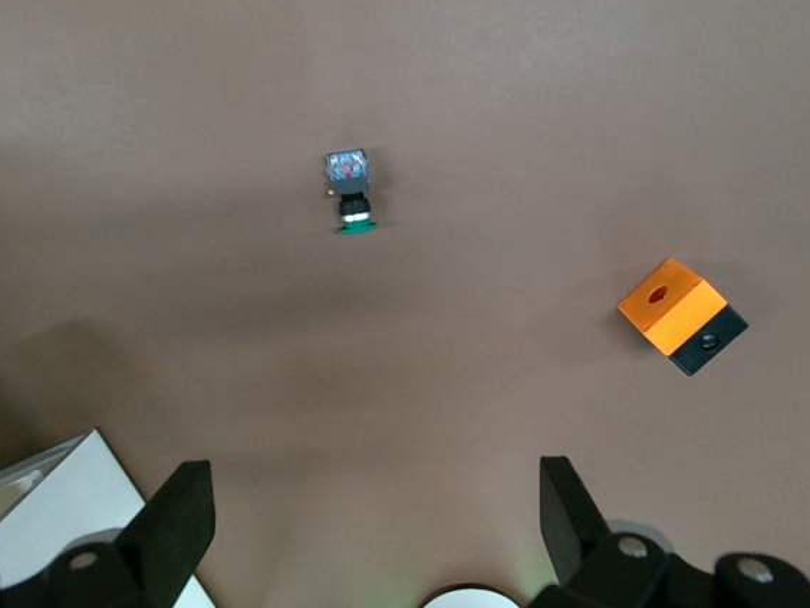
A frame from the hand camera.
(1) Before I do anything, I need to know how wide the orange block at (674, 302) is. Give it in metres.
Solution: About 0.069 meters
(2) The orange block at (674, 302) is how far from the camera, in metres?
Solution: About 0.500 meters
